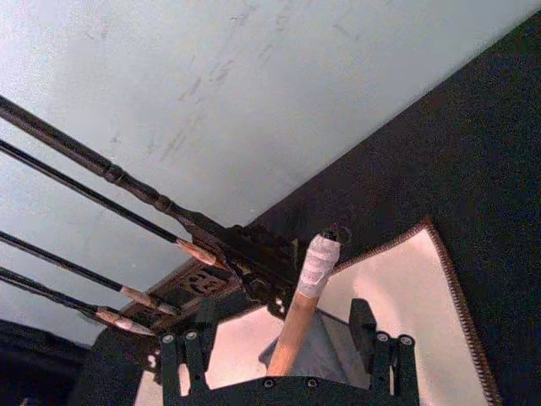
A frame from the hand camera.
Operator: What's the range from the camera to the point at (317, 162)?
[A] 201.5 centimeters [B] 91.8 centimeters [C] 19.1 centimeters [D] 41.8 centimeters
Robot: D
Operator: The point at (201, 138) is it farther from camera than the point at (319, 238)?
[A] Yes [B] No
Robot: A
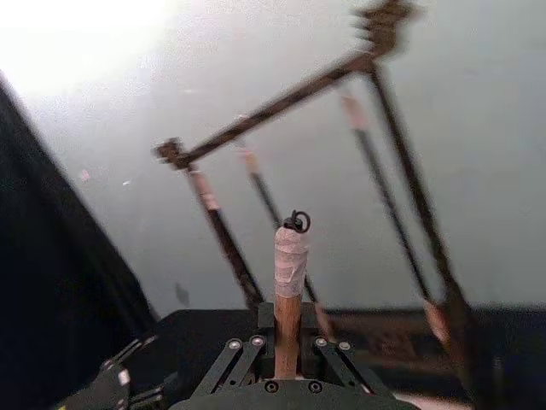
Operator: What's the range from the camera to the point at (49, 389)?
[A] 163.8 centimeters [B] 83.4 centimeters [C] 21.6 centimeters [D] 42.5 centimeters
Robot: B
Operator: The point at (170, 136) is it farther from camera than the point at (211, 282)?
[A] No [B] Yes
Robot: A
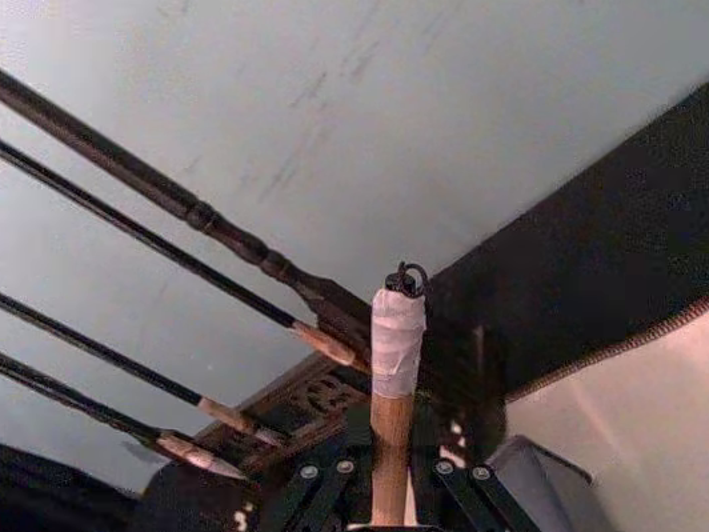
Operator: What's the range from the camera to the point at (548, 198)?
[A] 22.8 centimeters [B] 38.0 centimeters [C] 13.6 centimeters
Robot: B
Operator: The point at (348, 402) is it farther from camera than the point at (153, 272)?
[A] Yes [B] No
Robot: B
